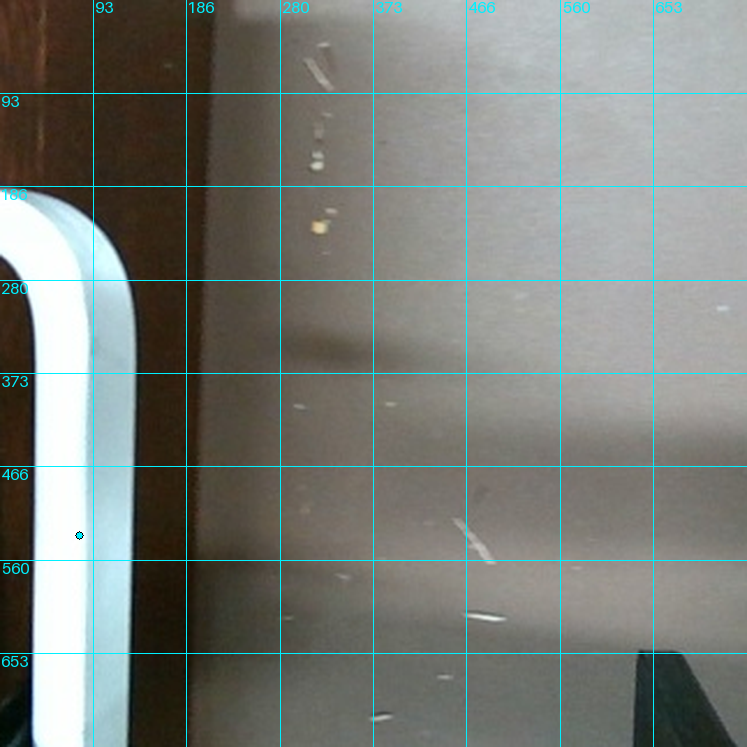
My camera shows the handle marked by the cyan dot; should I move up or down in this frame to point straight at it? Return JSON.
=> {"answer": "up"}
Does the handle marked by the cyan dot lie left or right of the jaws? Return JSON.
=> {"answer": "left"}
